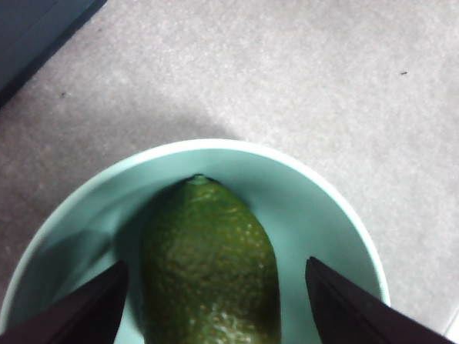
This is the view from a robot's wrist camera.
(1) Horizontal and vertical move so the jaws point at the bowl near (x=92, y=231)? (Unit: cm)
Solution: left: 4.5cm, up: 1.2cm
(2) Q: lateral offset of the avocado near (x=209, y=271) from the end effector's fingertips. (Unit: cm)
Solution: left: 0.4cm
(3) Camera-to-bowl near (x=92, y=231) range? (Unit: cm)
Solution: around 12.4cm
